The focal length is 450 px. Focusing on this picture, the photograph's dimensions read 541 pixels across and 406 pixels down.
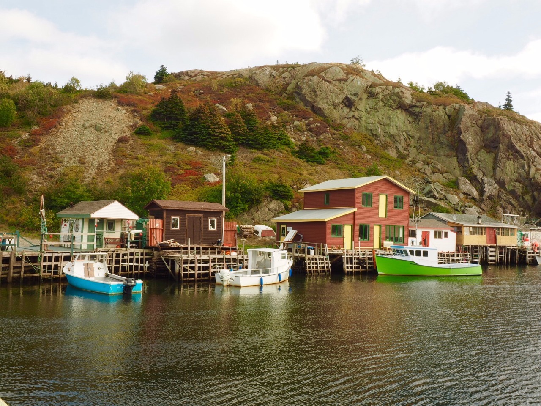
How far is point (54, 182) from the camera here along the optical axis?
209ft

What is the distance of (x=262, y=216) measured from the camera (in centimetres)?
6228

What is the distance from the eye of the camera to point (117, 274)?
127 ft

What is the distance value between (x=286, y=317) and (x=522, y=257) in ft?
179

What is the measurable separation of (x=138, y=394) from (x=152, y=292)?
1909 cm

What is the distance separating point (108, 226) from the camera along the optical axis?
41.2 metres

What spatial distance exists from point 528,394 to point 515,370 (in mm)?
2537

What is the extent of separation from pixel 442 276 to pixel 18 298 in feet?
126

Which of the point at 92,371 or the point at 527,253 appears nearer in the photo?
the point at 92,371

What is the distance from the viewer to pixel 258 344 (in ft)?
64.1

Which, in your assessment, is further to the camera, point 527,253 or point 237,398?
point 527,253

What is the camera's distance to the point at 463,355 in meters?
18.8

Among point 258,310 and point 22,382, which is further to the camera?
point 258,310

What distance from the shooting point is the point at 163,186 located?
56500 millimetres

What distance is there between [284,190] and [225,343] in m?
47.5

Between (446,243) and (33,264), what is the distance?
47680mm

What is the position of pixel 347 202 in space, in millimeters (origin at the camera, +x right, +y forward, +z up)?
(8447, 49625, 70)

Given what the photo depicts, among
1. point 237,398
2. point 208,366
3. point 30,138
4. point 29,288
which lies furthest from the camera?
point 30,138

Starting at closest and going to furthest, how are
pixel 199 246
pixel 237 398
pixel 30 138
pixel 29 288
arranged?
pixel 237 398, pixel 29 288, pixel 199 246, pixel 30 138

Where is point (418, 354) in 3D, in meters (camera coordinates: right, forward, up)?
(6.15, 18.75, -6.29)

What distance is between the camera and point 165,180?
205ft

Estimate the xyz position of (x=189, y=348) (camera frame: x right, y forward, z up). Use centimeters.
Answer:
(-332, 1861, -601)

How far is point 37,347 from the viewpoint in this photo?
1830 centimetres
